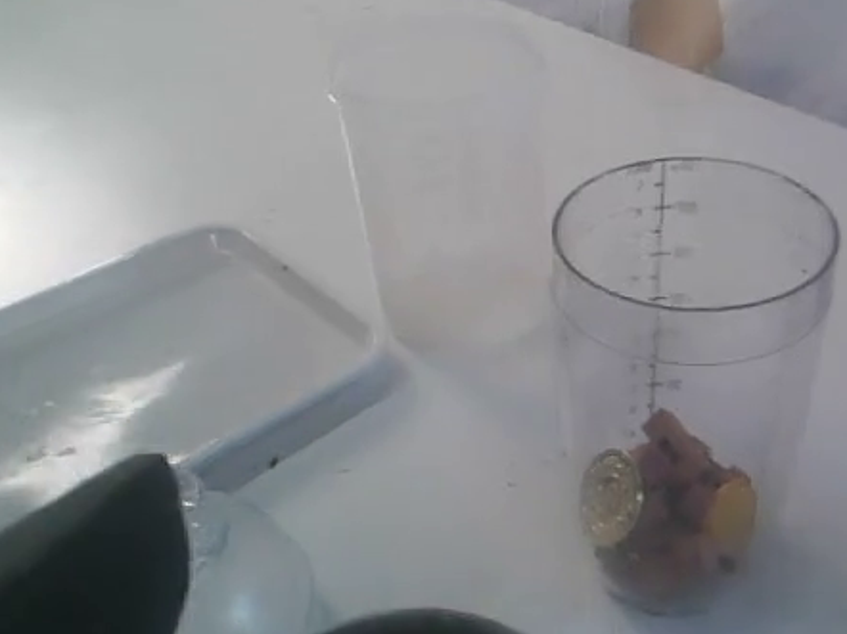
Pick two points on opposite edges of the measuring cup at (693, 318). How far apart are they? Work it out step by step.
True span: about 16.3 cm
Edges: (684, 610), (698, 159)
Span in the image = sqrt((698 - 684)^2 + (610 - 159)^2) = 451 px
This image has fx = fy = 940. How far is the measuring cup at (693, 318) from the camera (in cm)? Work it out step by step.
Distance from the camera = focal length * true span / span in the image = 940 * 16.3 / 451 = 34.0 cm
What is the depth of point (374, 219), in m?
0.442
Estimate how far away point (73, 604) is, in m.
0.084
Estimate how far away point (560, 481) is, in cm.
40.9
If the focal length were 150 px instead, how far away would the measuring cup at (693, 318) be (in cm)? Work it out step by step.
Distance from the camera = focal length * true span / span in the image = 150 * 16.3 / 451 = 5.4 cm
